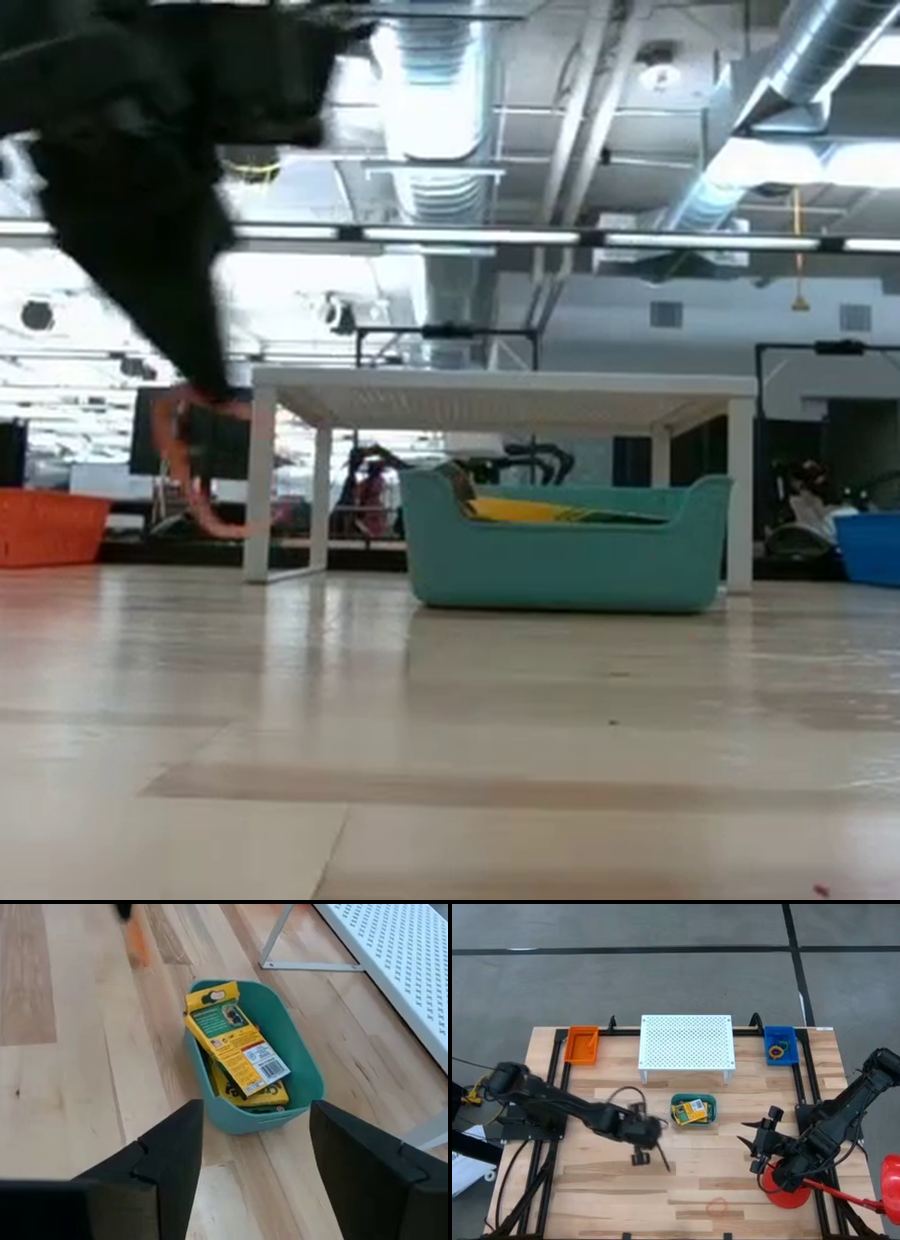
Operator: Fingertips to the teal tray at pixel x=297, y=1070: how far?
Options: 53.2 inches | 16.8 inches | 9.4 inches | 29.8 inches
Robot: 9.4 inches
